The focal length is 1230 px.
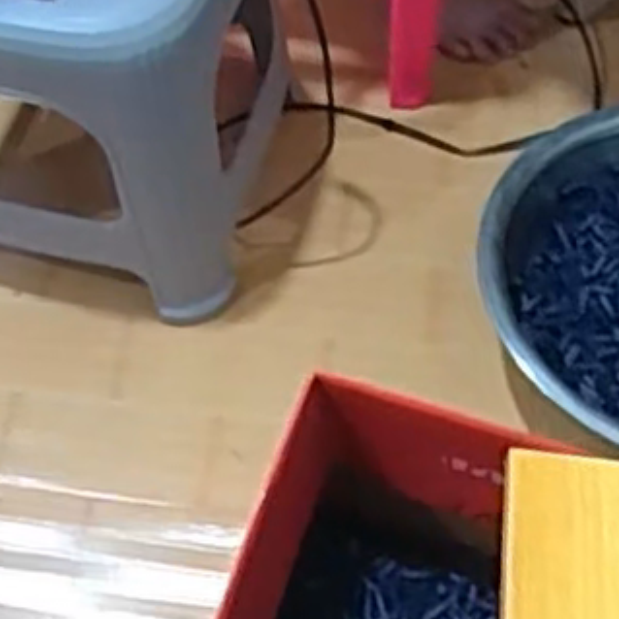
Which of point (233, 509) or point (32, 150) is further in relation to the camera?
point (32, 150)

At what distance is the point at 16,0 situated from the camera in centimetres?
82.6

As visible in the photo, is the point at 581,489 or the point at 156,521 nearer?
the point at 581,489

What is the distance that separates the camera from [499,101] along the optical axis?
1191 millimetres

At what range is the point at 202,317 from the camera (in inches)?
42.01

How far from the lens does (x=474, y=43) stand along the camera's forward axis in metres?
1.271

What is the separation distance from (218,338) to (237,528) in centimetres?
17.5

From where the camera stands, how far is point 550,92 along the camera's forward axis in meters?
1.180

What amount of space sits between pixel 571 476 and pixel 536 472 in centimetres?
1.1

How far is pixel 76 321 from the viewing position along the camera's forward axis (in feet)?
3.481

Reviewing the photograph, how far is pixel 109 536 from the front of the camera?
95.8cm

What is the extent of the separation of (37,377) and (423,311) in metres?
0.327

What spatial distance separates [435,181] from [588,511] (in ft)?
2.401

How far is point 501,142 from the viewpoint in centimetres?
115.8

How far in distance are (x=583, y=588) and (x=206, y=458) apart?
603 mm

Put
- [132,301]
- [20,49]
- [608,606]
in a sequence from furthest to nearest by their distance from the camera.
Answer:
1. [132,301]
2. [20,49]
3. [608,606]

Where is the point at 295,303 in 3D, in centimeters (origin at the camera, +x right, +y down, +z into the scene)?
(-1.2, -0.5, 107.7)

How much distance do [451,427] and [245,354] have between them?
0.293 m

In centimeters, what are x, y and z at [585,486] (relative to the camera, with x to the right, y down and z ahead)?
(9.2, 5.9, 42.7)

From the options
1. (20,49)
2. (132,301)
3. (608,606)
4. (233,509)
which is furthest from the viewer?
(132,301)

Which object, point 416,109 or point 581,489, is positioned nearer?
point 581,489

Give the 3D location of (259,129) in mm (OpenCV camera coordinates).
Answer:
(-49, -174, 1176)

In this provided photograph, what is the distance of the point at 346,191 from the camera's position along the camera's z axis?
1.117 metres
